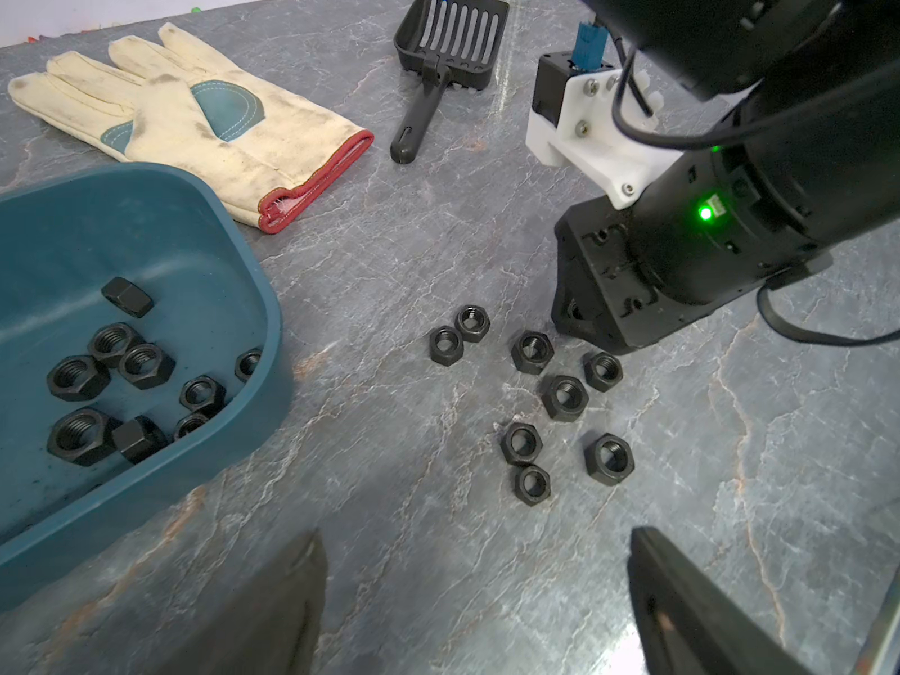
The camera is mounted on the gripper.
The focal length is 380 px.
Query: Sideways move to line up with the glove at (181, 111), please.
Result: 22 cm left
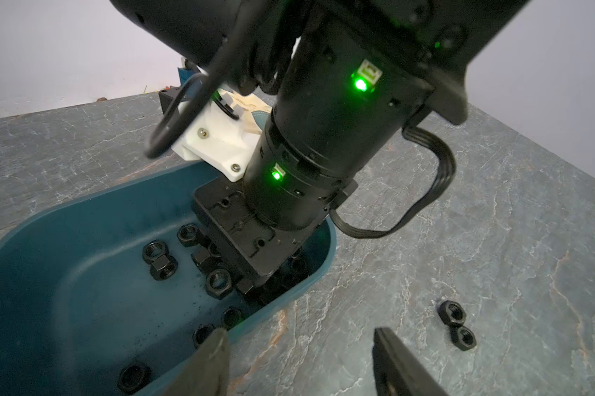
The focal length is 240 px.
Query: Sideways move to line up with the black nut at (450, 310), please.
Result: 16 cm right
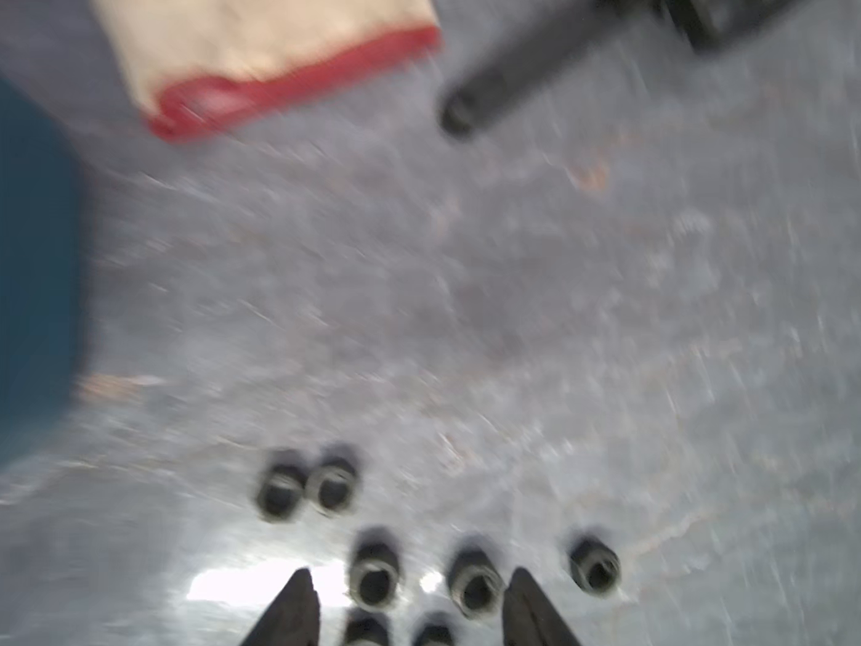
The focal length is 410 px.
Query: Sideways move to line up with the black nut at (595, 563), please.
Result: 9 cm right
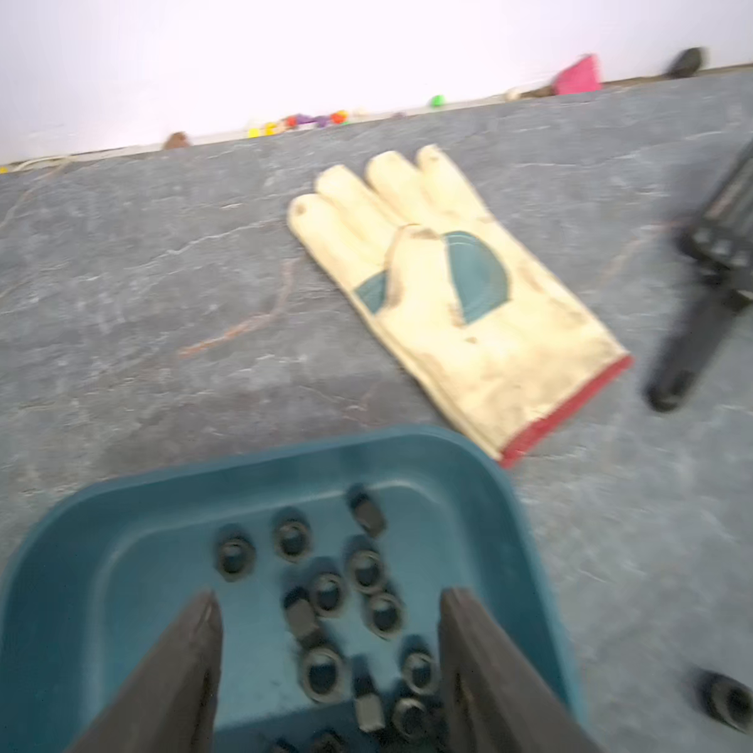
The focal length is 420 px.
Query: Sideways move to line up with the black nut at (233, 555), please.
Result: 5 cm left
